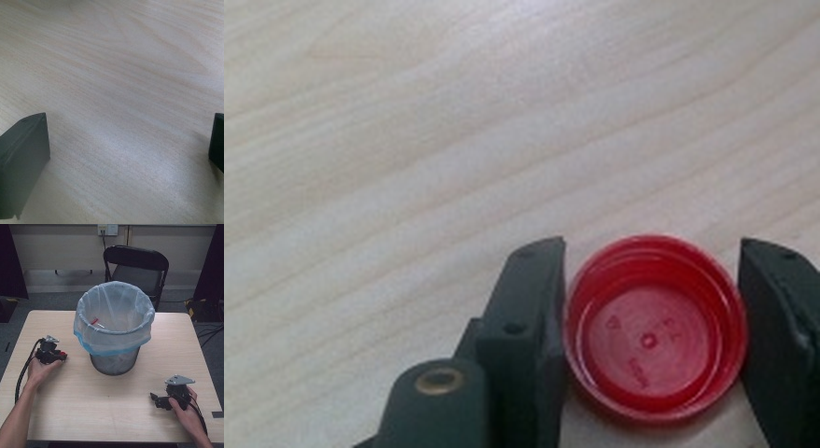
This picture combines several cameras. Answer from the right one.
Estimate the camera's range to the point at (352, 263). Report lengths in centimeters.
Roughly 12.3 centimeters.
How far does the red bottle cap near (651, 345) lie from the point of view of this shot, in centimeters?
Roughly 8.8 centimeters.
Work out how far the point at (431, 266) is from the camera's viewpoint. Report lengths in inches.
4.8 inches or so.
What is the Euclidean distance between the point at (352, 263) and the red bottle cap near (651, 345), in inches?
About 2.6 inches.
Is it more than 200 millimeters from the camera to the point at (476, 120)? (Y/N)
N
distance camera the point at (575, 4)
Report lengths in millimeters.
Roughly 151 millimeters from the viewpoint.
